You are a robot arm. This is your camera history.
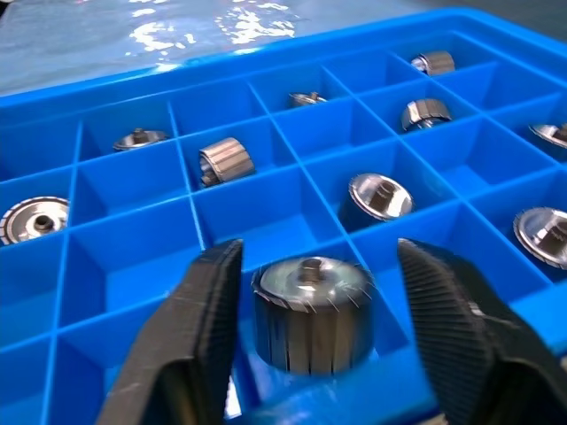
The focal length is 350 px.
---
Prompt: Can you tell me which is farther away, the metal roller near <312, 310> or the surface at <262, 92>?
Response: The surface at <262, 92>

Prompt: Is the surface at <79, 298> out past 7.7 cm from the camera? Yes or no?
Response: Yes

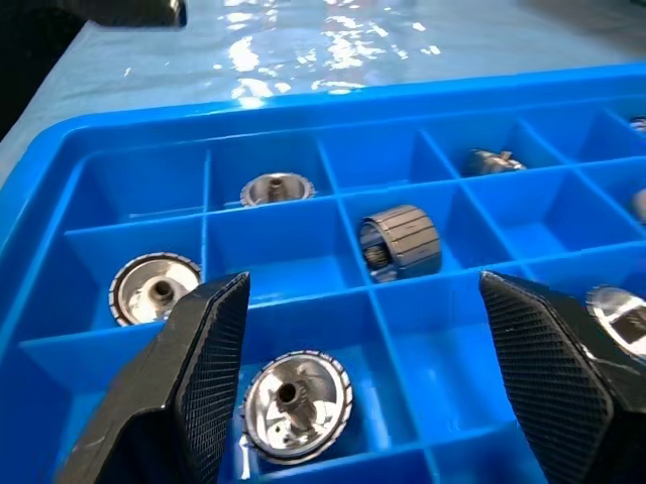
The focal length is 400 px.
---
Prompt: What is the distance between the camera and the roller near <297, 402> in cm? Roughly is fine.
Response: Approximately 12 cm

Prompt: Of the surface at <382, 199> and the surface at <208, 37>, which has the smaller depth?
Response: The surface at <382, 199>

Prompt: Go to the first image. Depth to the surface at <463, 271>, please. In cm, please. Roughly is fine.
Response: Approximately 8 cm

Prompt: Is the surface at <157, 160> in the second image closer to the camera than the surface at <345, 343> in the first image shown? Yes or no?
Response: No

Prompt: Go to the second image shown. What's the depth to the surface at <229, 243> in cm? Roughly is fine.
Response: Approximately 17 cm

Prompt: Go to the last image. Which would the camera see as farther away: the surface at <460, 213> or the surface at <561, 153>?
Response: The surface at <561, 153>

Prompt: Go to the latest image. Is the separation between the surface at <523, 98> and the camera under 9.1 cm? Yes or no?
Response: No

